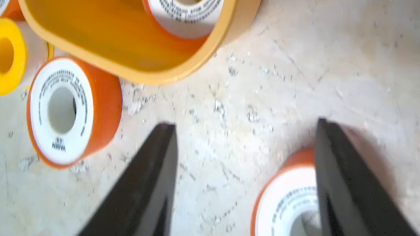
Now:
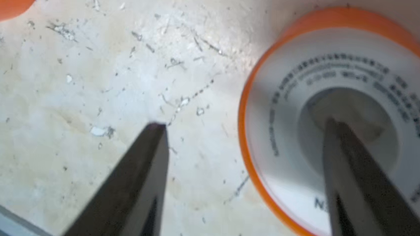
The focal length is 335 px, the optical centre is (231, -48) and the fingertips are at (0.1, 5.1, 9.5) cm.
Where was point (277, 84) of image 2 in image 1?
[274, 207]
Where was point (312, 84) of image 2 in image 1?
[296, 208]
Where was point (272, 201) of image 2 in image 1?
out of view
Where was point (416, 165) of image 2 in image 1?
out of view
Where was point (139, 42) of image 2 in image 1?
[185, 172]
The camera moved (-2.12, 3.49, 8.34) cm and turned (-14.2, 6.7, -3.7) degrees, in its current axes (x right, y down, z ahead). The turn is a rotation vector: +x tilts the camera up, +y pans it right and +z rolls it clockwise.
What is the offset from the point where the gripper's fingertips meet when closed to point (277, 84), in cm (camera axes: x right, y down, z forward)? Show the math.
Match in image 1: (274, 207)
Lens distortion: small
With the camera's turn undone = (274, 207) rotated by (14.2, -6.7, 3.7) degrees = (220, 95)
Parallax in x = 220 − 277 = -57 px
Pixels from centre = 220 − 231 = -11 px
Depth = (focal length × move right − pixels from centre × move ahead) / parallax = (335 × (-2.12) − (-11) × 8.34) / (-57) = (-710.2 − (-91.74)) / (-57) = -618.46 / (-57) = 10.9 cm
Right of the camera ≈ 1.5 cm
Down from the camera ≈ 4.0 cm
From the fingertips = (right, down, depth) − fingertips = (1.5, 4.0, 10.9) − (0.1, 5.1, 9.5) = (1.4, -1.1, 1.4) cm
Would closing now pinch that exact spot? no
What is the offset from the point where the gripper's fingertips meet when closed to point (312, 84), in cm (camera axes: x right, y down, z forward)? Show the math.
Match in image 1: (296, 208)
Lens distortion: small
With the camera's turn undone = (296, 208) rotated by (14.2, -6.7, 3.7) degrees = (238, 95)
Parallax in x = 238 − 312 = -74 px
Pixels from centre = 238 − 231 = 7 px
Depth = (focal length × move right − pixels from centre × move ahead) / parallax = (335 × (-2.12) − 7 × 8.34) / (-74) = (-710.2 − 58.38) / (-74) = -768.58 / (-74) = 10.4 cm
Right of the camera ≈ 2.5 cm
Down from the camera ≈ 3.8 cm
From the fingertips = (right, down, depth) − fingertips = (2.5, 3.8, 10.4) − (0.1, 5.1, 9.5) = (2.4, -1.3, 0.9) cm
Would closing now pinch that exact spot? maybe
